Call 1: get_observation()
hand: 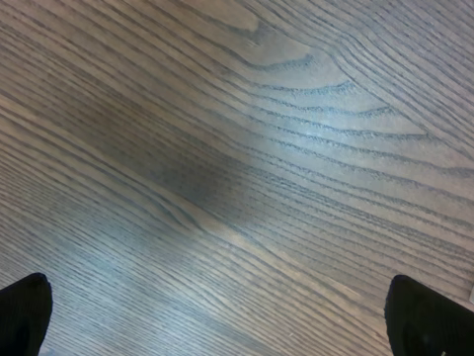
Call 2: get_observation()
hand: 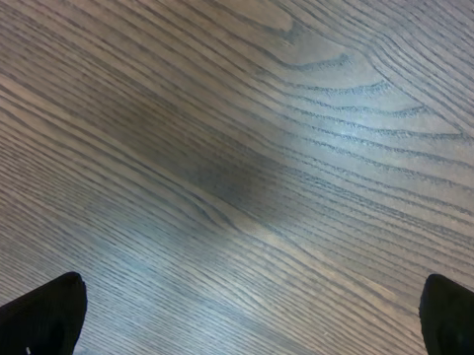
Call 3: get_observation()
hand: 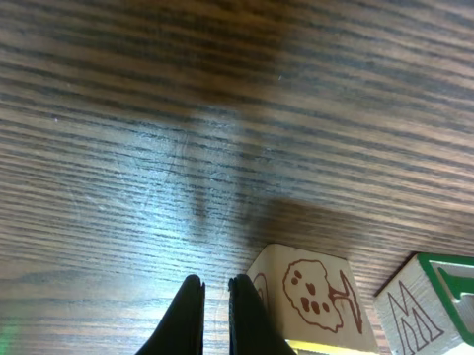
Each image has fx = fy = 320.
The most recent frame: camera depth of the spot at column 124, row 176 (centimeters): 8.4
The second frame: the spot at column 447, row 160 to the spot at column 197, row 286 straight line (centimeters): 19.7
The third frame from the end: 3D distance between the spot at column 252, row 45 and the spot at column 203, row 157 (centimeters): 7.7
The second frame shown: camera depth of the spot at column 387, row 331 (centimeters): 24.2
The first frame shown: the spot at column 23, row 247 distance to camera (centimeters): 21.9
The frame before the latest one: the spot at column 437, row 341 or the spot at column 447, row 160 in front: spot at column 437, row 341
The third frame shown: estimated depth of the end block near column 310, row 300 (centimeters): 9.3
